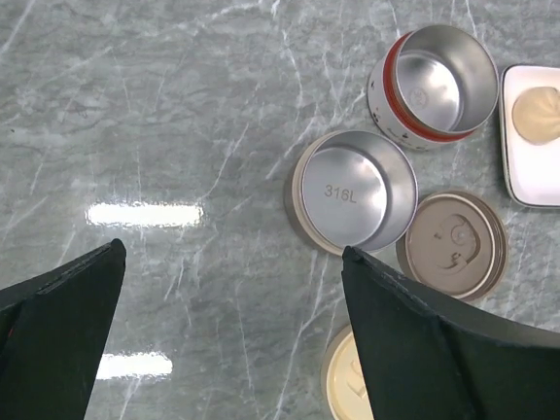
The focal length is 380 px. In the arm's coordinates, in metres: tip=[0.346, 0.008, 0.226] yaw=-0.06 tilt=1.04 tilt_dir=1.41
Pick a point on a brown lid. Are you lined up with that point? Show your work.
Brown lid: at (453, 246)
Going straight down, the gripper lands at: (204, 260)
Gap right in the image ≈ 0.258 m
Gap up in the image ≈ 0.017 m
Image right, in the arm's axes = (cos(yaw), sin(yaw)) = (cos(-0.06), sin(-0.06)) = (0.998, -0.060)
Image up, in the arm's axes = (-sin(yaw), cos(yaw)) = (0.060, 0.998)
Move = gap right · image right + gap up · image up = 0.258 · (0.998, -0.060) + 0.017 · (0.060, 0.998) = (0.259, 0.001) m
Target = tip + move = (0.346, 0.008) + (0.259, 0.001) = (0.605, 0.009) m
Distance to move = √(0.259² + 0.001²) = 0.259 m
Lined up (within 0.02 m)? 0.259 ≥ 0.02, so no
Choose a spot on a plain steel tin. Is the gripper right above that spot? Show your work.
Plain steel tin: at (351, 188)
Going straight down, the gripper lands at: (204, 260)
Gap right in the image ≈ 0.144 m
Gap up in the image ≈ 0.073 m
Image right, in the arm's axes = (cos(yaw), sin(yaw)) = (cos(-0.06), sin(-0.06)) = (0.998, -0.060)
Image up, in the arm's axes = (-sin(yaw), cos(yaw)) = (0.060, 0.998)
Move = gap right · image right + gap up · image up = 0.144 · (0.998, -0.060) + 0.073 · (0.060, 0.998) = (0.148, 0.064) m
Target = tip + move = (0.346, 0.008) + (0.148, 0.064) = (0.494, 0.072) m
Distance to move = √(0.148² + 0.064²) = 0.161 m
Lined up (within 0.02 m)? 0.161 ≥ 0.02, so no
